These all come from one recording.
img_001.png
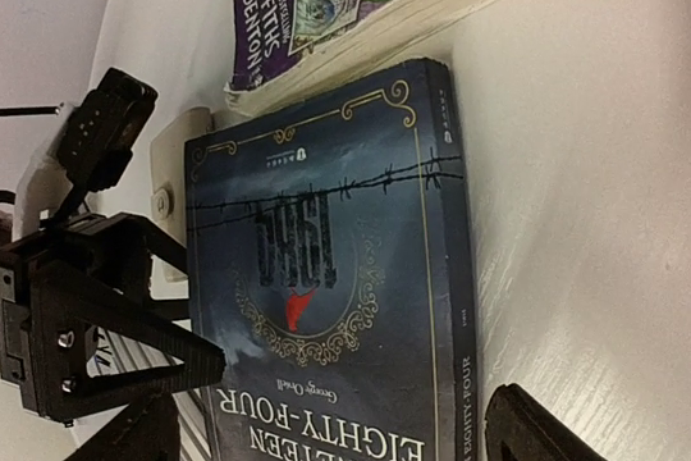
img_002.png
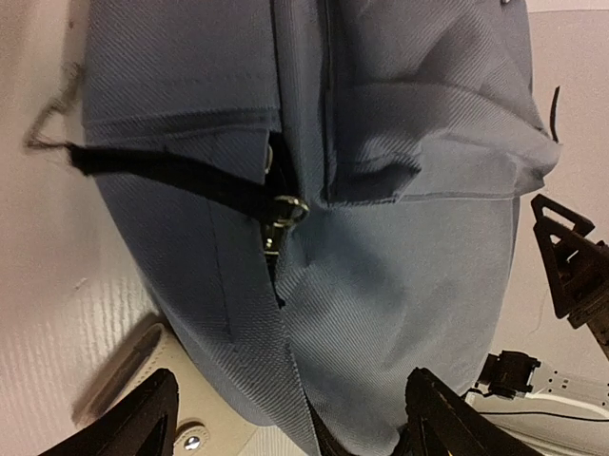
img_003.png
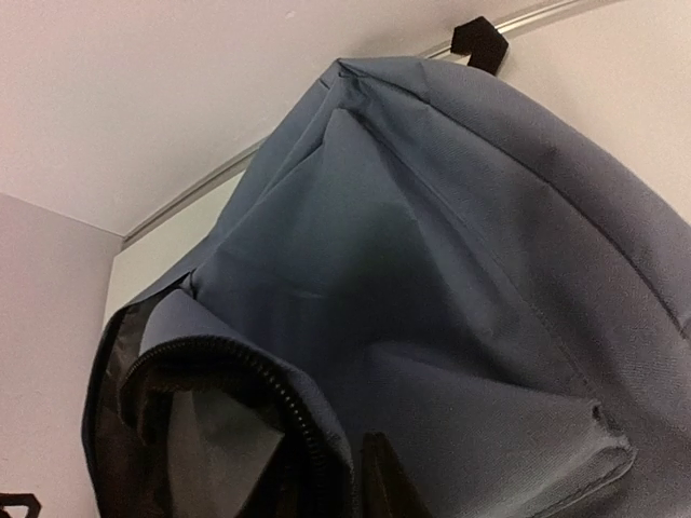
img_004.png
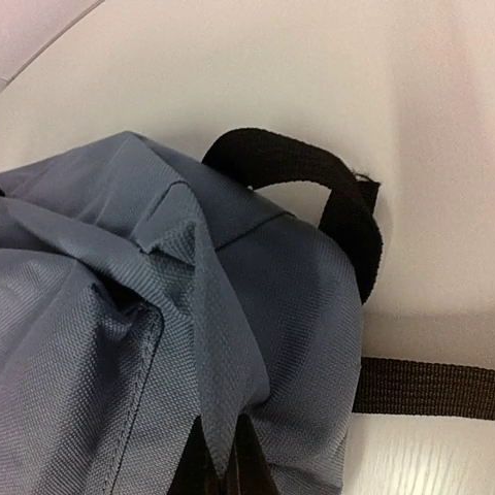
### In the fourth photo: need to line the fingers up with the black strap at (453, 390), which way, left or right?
Right

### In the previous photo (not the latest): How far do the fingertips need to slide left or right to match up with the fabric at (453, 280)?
Right 6.5 centimeters

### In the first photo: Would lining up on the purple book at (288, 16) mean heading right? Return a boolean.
False

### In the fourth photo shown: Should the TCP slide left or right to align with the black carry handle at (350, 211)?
Right

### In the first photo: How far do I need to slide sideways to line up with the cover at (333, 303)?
Left 0.3 centimeters

